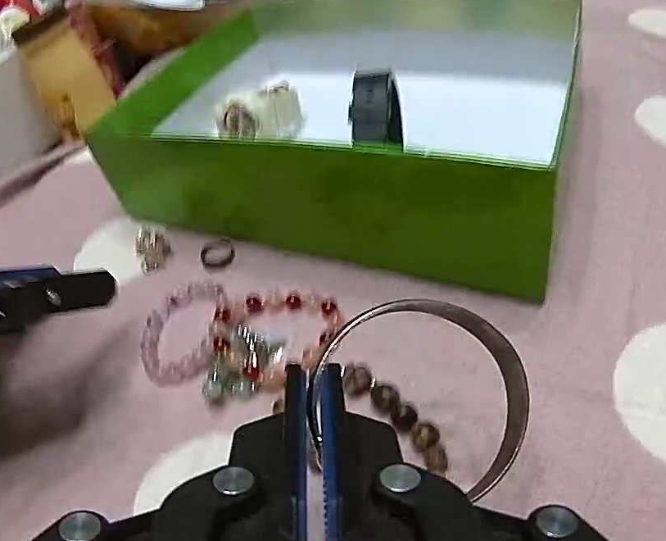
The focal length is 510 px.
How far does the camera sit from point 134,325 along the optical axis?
260mm

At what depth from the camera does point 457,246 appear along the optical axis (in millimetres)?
208

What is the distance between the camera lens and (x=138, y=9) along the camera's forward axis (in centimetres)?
47.2

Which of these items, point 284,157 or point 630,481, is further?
point 284,157

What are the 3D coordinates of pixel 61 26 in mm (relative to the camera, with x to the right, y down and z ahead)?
(-254, -227, 383)

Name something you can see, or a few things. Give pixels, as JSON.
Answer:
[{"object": "silver bangle", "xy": [511, 375]}]

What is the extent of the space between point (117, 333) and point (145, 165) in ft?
0.316

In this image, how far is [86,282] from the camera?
217 mm

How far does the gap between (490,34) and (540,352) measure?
9.34 inches

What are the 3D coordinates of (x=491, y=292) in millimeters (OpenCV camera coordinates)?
(71, 10, 219)

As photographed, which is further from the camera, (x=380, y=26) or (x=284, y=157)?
(x=380, y=26)

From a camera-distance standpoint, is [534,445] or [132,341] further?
[132,341]

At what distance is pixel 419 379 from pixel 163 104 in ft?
0.865

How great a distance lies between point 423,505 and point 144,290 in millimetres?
239

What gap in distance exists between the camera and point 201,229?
11.65 inches

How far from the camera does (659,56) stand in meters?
0.331

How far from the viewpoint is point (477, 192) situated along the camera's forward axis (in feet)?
0.593

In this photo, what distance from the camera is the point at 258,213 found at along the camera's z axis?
25.5cm
